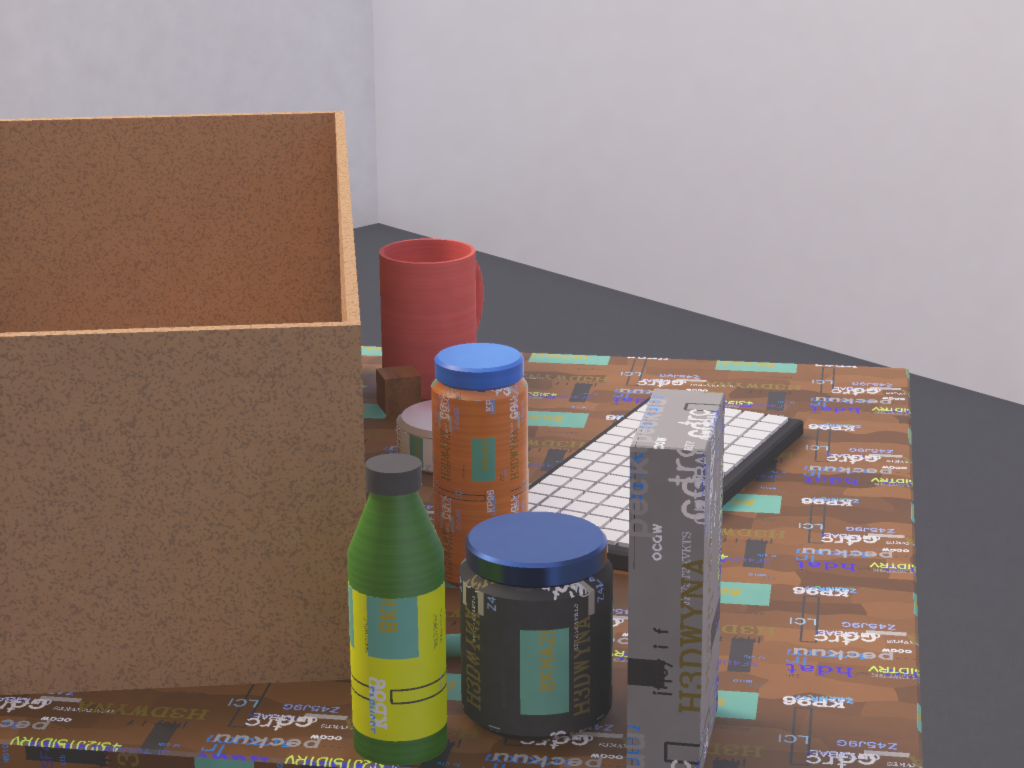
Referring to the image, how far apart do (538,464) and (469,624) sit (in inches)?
16.99

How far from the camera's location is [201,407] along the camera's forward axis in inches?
50.04

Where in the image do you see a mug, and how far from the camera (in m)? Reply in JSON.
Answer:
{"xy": [427, 302], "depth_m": 1.793}

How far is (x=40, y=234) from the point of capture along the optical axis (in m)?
1.834

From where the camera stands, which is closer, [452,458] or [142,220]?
[452,458]

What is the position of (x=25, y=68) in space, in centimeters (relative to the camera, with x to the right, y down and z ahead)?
(-111.8, -72.5, 515.2)

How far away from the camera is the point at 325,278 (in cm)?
186.7

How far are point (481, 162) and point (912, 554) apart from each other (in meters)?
4.183

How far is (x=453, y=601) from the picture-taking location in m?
1.439

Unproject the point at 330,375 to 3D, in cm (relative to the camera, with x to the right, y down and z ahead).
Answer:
(-10.3, -0.5, 127.2)

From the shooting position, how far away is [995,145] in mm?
4455

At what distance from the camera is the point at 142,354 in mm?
1258

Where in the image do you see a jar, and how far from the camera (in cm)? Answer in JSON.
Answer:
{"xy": [536, 625], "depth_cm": 122.8}

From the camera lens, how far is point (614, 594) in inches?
56.98

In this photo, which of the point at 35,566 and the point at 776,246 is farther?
the point at 776,246

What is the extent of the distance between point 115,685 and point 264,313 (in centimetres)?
60.0

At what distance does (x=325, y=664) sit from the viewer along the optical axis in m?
1.328

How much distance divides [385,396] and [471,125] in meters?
3.895

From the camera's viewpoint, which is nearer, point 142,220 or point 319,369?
point 319,369
